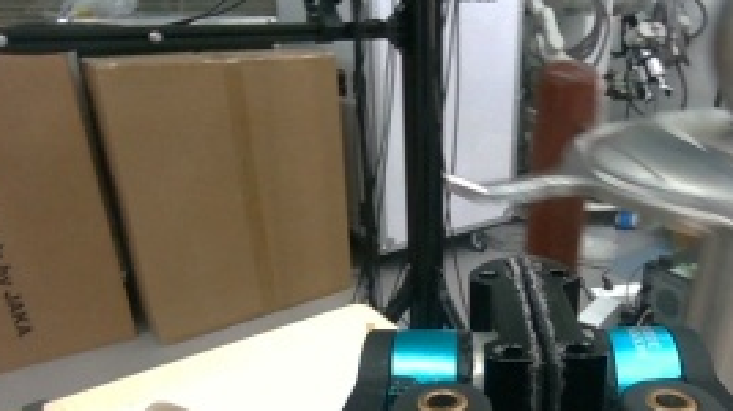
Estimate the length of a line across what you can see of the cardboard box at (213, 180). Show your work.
Actual size ≈ 74.7 cm
Endpoints: (119, 204), (340, 150)
Size in pixels = √((340 − 119)² + (204 − 150)²) = 228 px
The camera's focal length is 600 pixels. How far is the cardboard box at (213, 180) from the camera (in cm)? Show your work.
Distance from the camera = focal length × actual size / size in pixels = 600 × 74.7 / 228 = 196.6 cm
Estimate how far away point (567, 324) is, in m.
0.09
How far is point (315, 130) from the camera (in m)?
2.10
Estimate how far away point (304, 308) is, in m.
2.28
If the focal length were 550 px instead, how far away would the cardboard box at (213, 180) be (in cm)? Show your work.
Distance from the camera = focal length × actual size / size in pixels = 550 × 74.7 / 228 = 180.2 cm
